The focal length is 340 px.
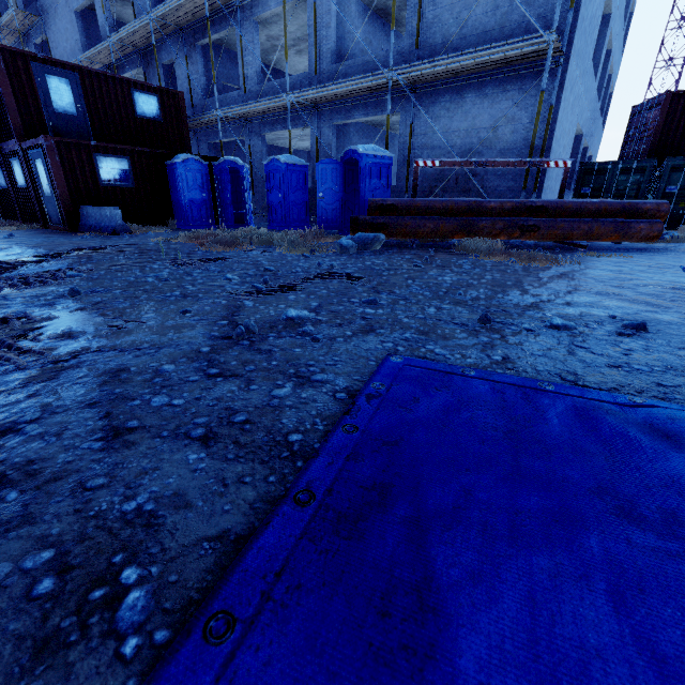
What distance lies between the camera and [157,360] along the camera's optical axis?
2.10 meters

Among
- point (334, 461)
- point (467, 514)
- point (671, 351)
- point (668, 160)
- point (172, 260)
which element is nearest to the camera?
point (467, 514)

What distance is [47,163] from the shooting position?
1013 centimetres

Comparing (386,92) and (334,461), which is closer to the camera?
(334,461)

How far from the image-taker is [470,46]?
9.76m

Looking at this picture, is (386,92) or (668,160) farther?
(668,160)

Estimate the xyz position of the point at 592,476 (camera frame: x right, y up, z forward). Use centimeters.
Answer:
(88, -47, 120)

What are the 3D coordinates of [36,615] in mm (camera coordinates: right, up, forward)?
(-715, -640, 802)

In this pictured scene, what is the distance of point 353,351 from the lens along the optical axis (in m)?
2.25

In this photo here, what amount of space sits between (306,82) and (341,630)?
16.4m

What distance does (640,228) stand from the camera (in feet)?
24.4

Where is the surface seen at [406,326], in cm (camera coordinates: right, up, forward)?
(50, 12, 271)

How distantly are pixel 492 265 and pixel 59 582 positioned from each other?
5.95 meters

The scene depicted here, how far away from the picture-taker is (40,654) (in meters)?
0.73

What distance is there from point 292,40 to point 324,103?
6.89m

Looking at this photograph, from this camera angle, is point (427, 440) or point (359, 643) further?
point (427, 440)

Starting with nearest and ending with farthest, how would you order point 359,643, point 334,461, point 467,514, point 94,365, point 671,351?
point 359,643 < point 467,514 < point 334,461 < point 94,365 < point 671,351

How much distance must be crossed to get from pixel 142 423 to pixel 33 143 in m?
13.7

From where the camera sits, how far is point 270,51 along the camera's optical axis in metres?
17.9

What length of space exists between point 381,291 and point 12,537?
11.3 feet

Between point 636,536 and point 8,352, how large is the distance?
3406 mm

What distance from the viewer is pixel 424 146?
37.0 feet

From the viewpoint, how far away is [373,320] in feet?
9.36
